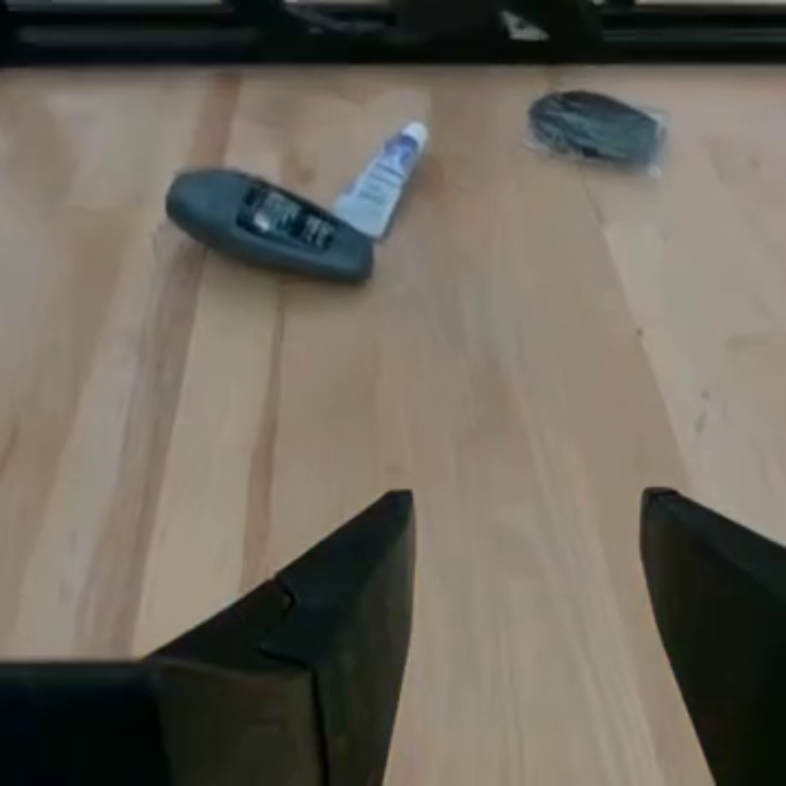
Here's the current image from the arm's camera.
From the hand's current position, the small white tube near <378, 180> is to the left.
Along the tool axis, the small white tube near <378, 180> sits beyond the tool tip by 35.8 centimetres.
Aligning the fingers with the small white tube near <378, 180>, as seen in the wrist camera, takes a vertical move of 2.9 centimetres up.
